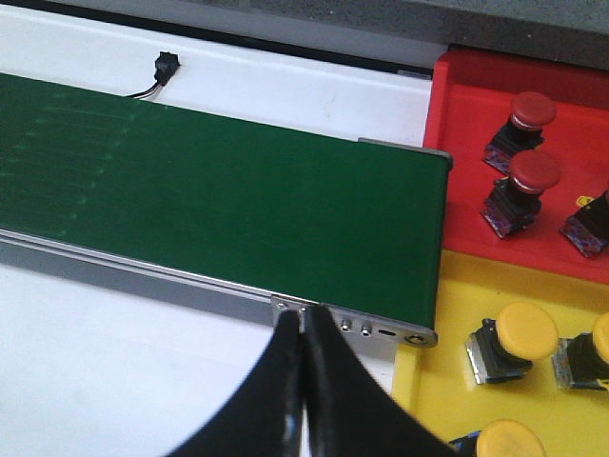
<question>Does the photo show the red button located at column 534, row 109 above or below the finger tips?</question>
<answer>above</answer>
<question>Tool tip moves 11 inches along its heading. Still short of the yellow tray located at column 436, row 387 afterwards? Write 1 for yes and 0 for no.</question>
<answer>0</answer>
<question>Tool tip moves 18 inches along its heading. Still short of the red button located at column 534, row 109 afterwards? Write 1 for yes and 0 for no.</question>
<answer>0</answer>
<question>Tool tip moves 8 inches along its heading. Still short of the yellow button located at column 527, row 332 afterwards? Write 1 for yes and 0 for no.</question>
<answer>0</answer>
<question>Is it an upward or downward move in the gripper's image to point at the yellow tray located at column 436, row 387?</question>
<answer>down</answer>
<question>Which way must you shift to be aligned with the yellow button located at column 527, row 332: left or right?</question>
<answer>right</answer>
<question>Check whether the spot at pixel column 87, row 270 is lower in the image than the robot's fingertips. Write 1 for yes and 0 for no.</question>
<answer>0</answer>
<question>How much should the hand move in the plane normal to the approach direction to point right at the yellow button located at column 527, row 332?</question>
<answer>5.4 inches to the right and 3.9 inches down</answer>
